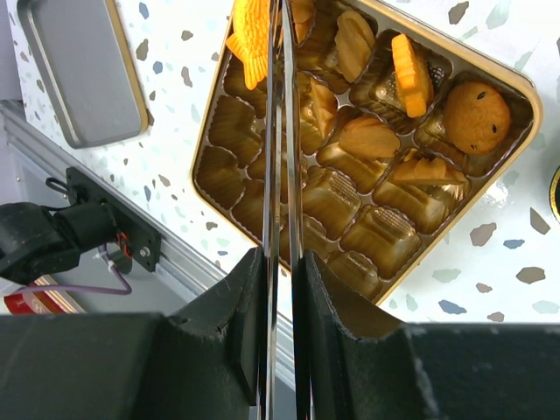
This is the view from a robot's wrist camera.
[request] To push the round chip cookie at x=475, y=116 off the farther of the photo's left and right edges, which side of it do I poke, right or left?
[reply] right
[request] Sweeping upward from the bottom border of the picture, would the round chip cookie at x=475, y=116 be reached before the fish-shaped cookie at x=252, y=35?
[reply] yes
[request] If the fish-shaped cookie at x=252, y=35 slides left in the image, does the sideways gap between it and the round chip cookie at x=475, y=116 get smaller?
[reply] no
